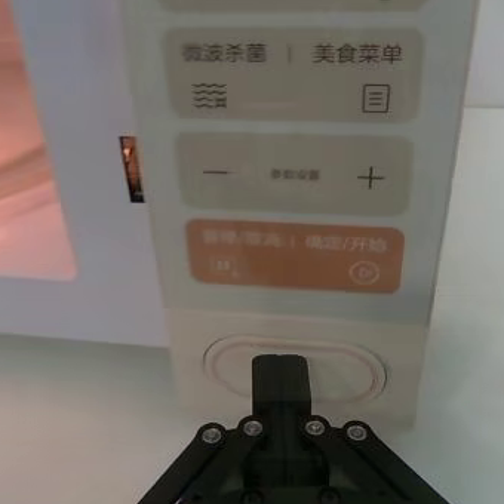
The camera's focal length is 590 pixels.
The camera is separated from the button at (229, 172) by 15 centimeters.
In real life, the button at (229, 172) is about 6 centimeters long.
